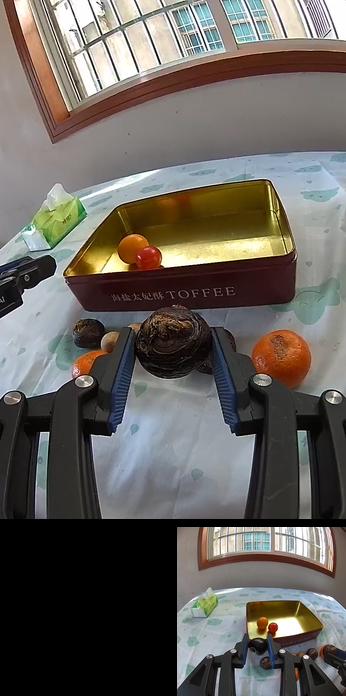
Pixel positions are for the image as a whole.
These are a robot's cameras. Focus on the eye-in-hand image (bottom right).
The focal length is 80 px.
Going by depth from the camera, is the toffee tin near x=284, y=638 the nearer one relative to the point at x=308, y=555?
A: No B: Yes
-> B
is the point at x=260, y=632 behind the point at x=318, y=576 depth-wise
A: Yes B: No
-> B
Roughly how far is the toffee tin near x=284, y=638 from the point at x=267, y=668 in the actual scene?
A: 4 centimeters B: 8 centimeters
-> B
Which is closer to where the photo was taken from, the point at x=216, y=659 or the point at x=204, y=582?
A: the point at x=216, y=659 B: the point at x=204, y=582
-> A
Could you work out the distance between the point at x=308, y=555 and the point at x=318, y=576?
A: 33 centimeters B: 22 centimeters
-> A
What's the spatial distance between the point at x=216, y=659 and the point at x=204, y=582?
A: 192 centimeters B: 89 centimeters
-> B
Is the point at x=267, y=668 in front of the point at x=235, y=617, as seen from the camera?
A: Yes B: No
-> A
